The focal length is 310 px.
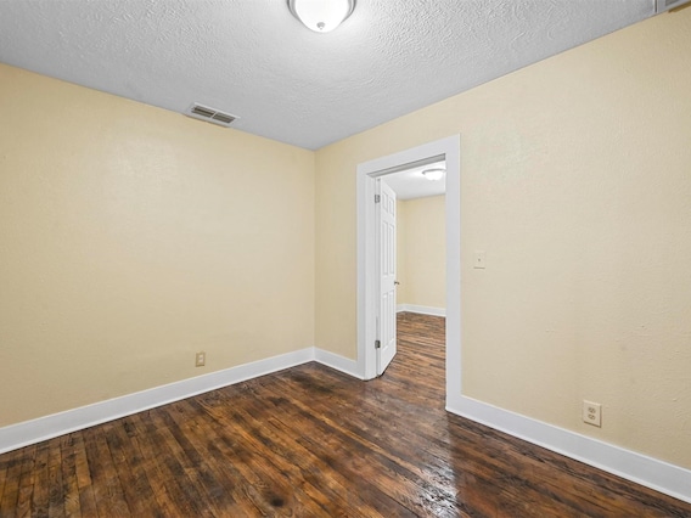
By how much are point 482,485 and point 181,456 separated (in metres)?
1.69

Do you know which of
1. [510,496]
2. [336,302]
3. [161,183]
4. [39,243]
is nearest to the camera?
[510,496]

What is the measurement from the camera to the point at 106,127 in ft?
7.26

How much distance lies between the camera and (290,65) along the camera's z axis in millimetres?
1952

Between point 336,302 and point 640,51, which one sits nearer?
point 640,51

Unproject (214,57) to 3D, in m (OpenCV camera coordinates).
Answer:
(-0.79, -1.21, 1.85)

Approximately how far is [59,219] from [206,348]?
1.46 m

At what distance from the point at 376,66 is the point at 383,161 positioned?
956 millimetres

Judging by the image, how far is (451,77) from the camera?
2.15m

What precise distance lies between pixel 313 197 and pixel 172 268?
1713 mm

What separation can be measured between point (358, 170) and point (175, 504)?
2790 mm

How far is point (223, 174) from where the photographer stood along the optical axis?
2.87 metres

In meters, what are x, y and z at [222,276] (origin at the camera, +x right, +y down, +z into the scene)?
(-1.16, 0.16, 2.87)

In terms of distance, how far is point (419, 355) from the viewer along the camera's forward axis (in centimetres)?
383

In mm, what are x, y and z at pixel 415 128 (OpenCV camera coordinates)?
(576, -1092, 2648)

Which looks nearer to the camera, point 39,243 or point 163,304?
point 39,243

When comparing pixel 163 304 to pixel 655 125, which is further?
pixel 163 304

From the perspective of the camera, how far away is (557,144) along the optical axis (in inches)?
78.2

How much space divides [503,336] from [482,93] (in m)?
1.71

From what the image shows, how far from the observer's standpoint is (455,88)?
2296 mm

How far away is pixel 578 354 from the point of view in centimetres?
192

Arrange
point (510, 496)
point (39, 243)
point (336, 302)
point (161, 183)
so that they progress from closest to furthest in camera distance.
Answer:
point (510, 496), point (39, 243), point (161, 183), point (336, 302)

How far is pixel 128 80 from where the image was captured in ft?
6.76
